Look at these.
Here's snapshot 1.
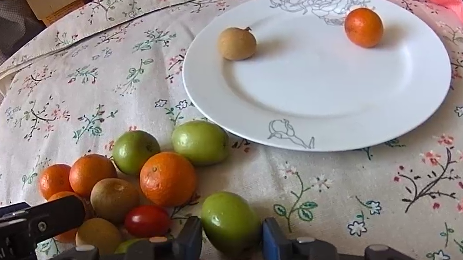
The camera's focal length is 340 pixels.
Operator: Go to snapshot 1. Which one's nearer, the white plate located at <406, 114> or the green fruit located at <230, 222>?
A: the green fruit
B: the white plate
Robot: A
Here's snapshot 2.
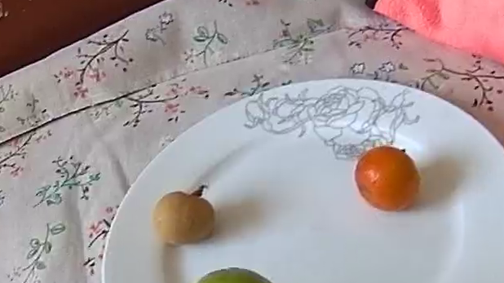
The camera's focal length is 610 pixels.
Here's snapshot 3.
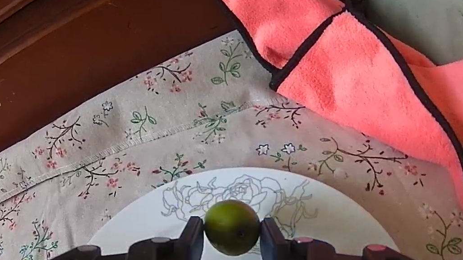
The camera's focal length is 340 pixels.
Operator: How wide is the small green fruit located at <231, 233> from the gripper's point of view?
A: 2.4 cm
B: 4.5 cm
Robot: A
